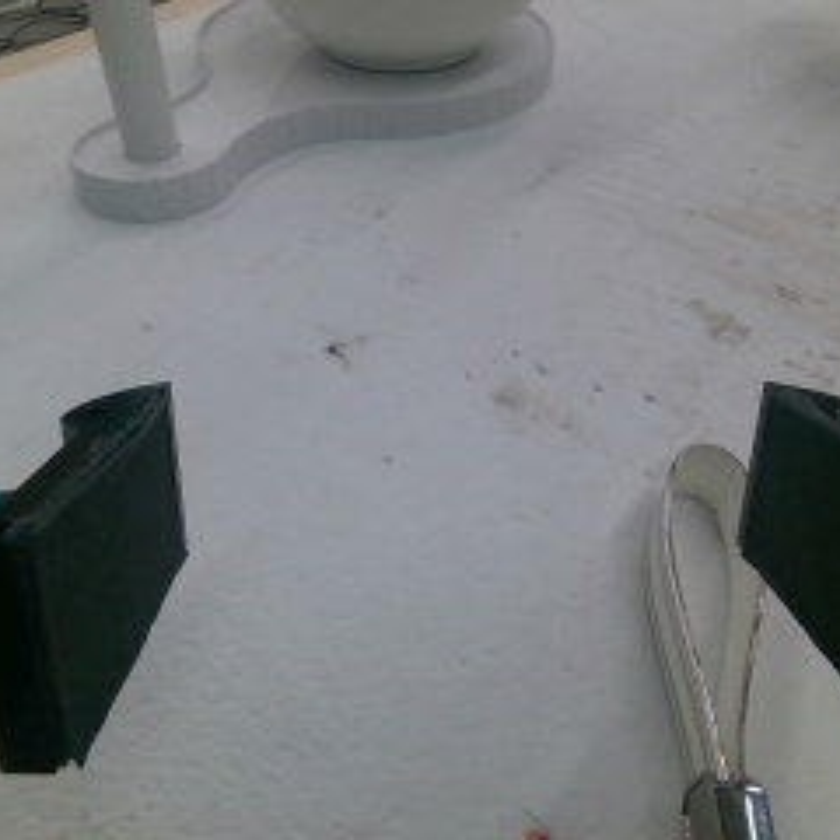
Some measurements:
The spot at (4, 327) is 0 in above the table.
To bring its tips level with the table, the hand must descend 2 in.
